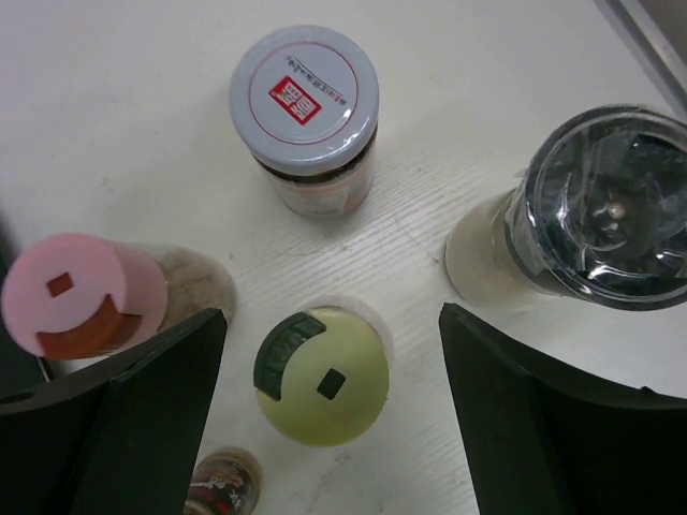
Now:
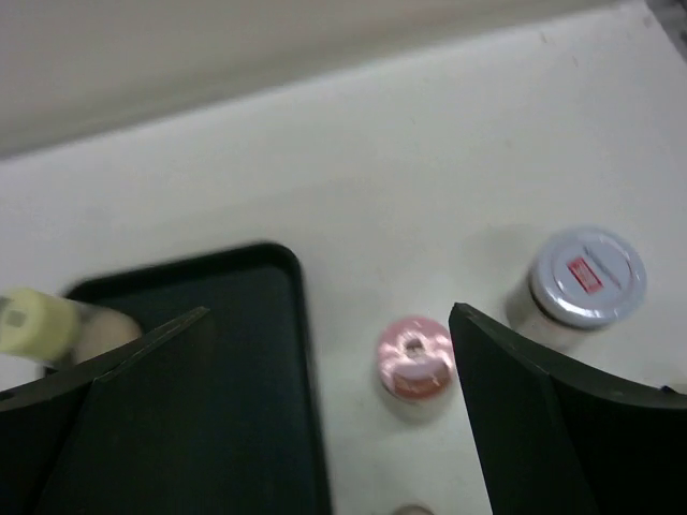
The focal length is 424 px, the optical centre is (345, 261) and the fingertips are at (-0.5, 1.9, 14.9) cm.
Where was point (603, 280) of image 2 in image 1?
[321, 100]
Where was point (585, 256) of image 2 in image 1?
[292, 73]
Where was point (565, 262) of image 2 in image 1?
[269, 92]
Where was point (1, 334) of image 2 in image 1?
out of view
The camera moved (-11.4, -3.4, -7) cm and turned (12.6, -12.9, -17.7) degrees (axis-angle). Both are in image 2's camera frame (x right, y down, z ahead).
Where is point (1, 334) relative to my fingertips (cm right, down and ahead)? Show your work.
Same point in image 1: out of view, so can't triangulate
Estimated depth ≈ 28.3 cm
Right of the camera ≈ -23.3 cm
Down from the camera ≈ 5.0 cm
Offset = (right, down, depth) − fingertips = (-23.3, 5.0, 28.3) − (-0.5, 1.9, 14.9) = (-22.8, 3.1, 13.4) cm
Between the fingers? no
